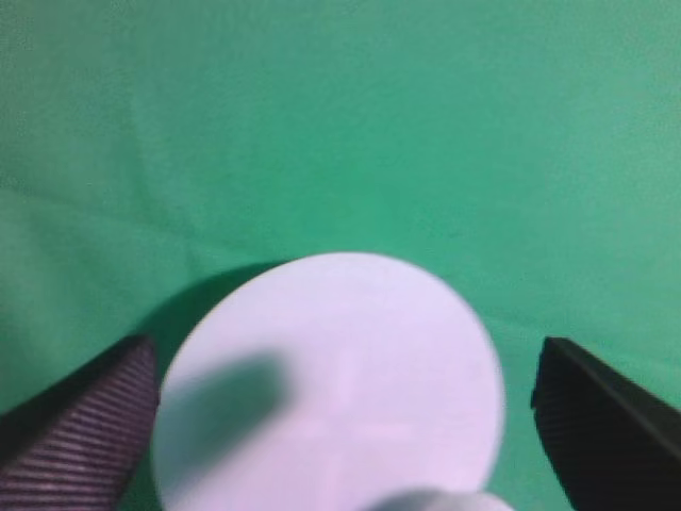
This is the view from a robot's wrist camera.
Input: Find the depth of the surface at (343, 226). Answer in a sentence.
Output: It's roughly 19.8 cm from the lens.
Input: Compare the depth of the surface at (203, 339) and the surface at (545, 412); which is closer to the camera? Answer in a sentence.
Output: The surface at (545, 412) is nearer.
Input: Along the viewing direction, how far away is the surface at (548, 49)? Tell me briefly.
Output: Maybe 20.6 cm.
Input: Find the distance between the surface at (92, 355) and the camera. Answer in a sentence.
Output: It's 18.9 cm away.
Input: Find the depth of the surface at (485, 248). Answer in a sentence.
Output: It's 20.3 cm away.
